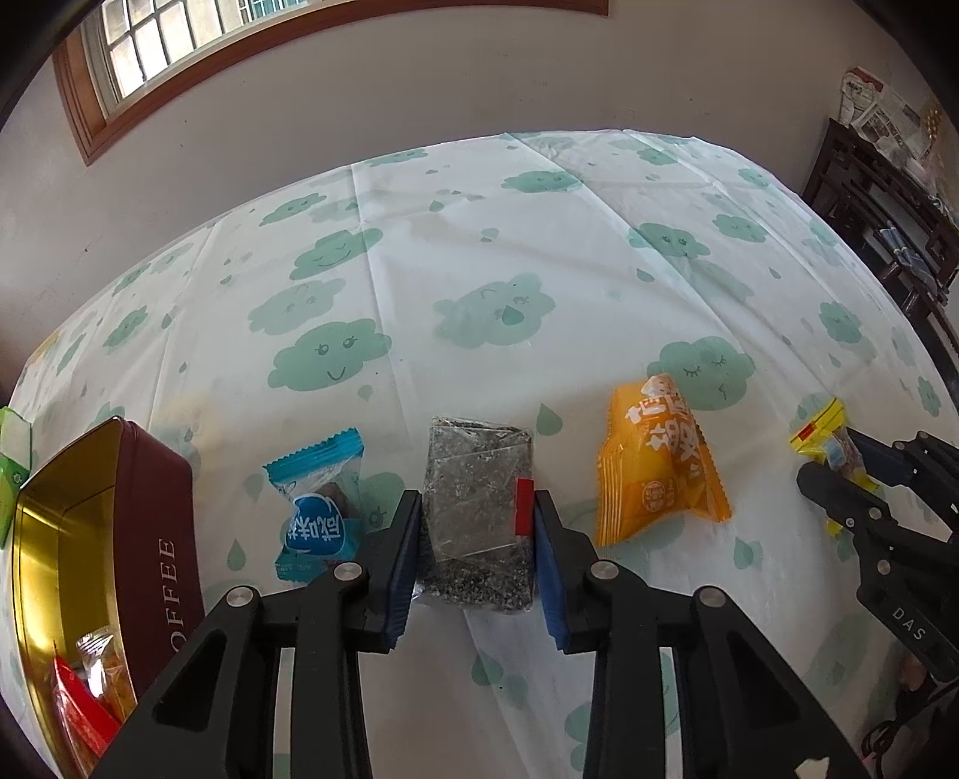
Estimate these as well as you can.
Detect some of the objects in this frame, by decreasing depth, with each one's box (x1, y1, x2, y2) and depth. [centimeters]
- blue snack packet: [264, 428, 366, 583], 11.1 cm
- orange snack packet: [594, 374, 732, 546], 10.4 cm

